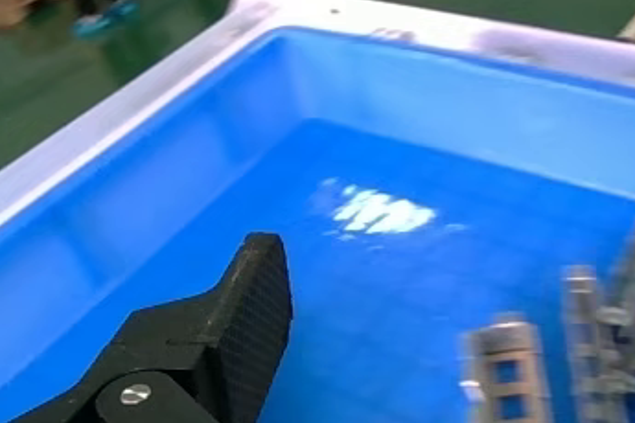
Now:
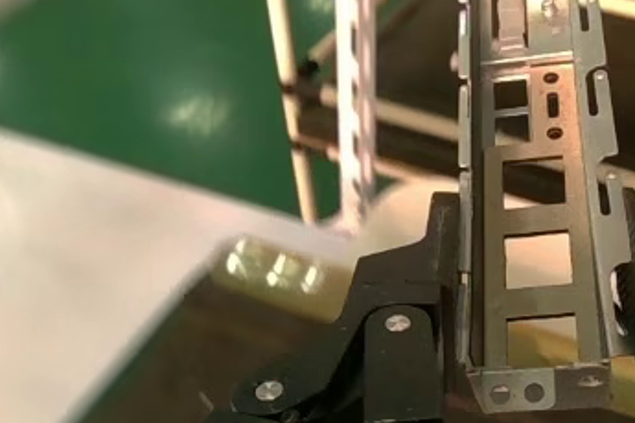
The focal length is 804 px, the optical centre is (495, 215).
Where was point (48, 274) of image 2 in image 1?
out of view
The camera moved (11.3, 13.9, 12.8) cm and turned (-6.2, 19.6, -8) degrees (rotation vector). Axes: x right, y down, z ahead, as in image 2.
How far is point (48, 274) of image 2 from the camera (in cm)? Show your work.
Same point in image 1: out of view, so can't triangulate
Depth by eye: about 61.6 cm
